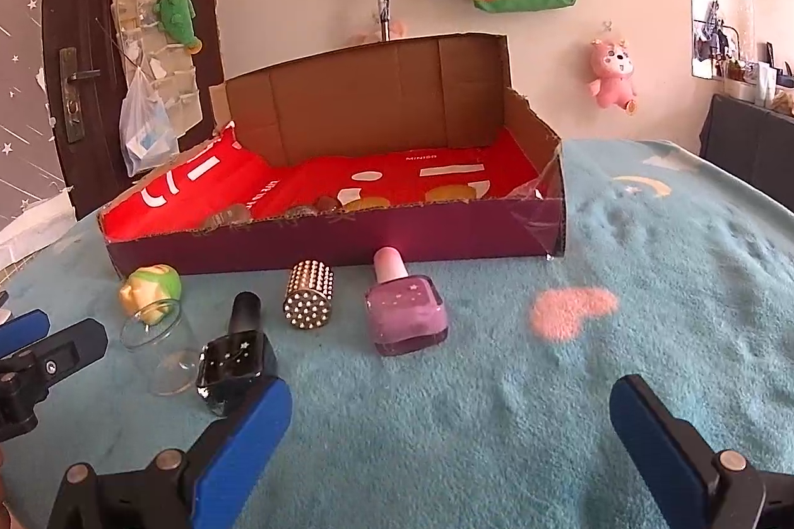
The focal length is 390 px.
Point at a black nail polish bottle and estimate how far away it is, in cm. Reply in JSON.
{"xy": [237, 360], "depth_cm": 14.4}
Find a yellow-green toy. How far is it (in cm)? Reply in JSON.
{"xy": [149, 293], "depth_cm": 18.5}
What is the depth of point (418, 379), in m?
0.157
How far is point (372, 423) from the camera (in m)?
0.138
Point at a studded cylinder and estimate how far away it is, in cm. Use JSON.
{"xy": [308, 295], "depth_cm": 18.2}
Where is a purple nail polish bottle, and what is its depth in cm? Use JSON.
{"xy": [408, 312], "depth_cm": 16.8}
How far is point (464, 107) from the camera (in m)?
0.422
